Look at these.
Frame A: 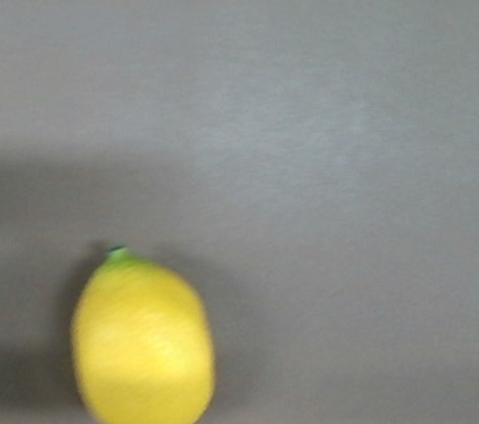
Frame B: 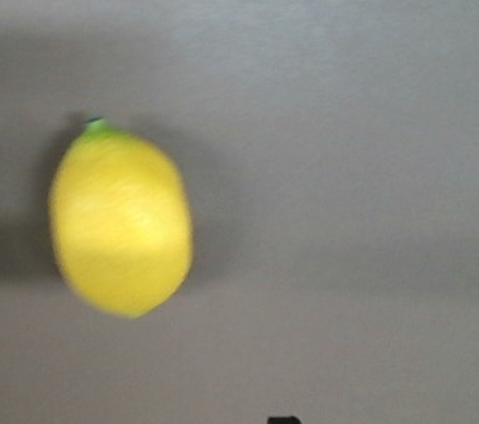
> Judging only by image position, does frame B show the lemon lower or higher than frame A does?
higher
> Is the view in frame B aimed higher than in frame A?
no
